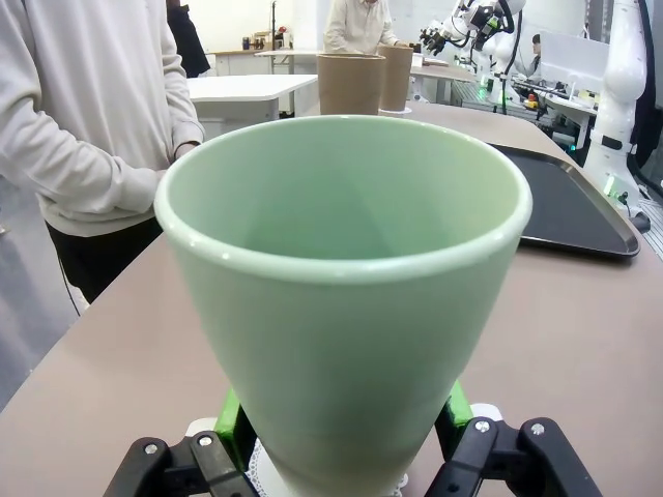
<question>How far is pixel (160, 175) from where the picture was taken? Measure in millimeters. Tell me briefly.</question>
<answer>Along the camera's viewing axis, pixel (160, 175) is 555 millimeters out.</answer>
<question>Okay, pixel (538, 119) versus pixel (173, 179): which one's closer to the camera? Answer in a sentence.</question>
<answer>When pixel (538, 119) and pixel (173, 179) are compared by distance to the camera, the closer is pixel (173, 179).</answer>
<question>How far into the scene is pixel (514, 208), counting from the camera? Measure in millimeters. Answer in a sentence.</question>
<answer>From where the picture was taken, pixel (514, 208) is about 67 millimeters away.</answer>
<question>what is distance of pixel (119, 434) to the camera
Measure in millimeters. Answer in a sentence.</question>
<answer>The estimated depth of pixel (119, 434) from the camera is 177 millimeters.</answer>
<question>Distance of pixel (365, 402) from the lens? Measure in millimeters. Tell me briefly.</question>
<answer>The z-distance from the camera to pixel (365, 402) is 66 millimeters.</answer>
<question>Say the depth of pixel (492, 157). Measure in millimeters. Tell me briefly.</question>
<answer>The range from the camera to pixel (492, 157) is 80 millimeters.</answer>
